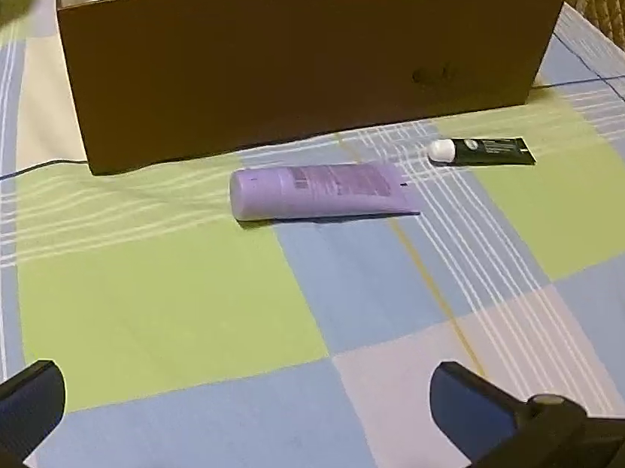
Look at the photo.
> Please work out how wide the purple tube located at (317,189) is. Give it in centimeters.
3 cm
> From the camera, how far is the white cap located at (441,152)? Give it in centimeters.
35 cm
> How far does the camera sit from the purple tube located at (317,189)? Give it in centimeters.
31 cm
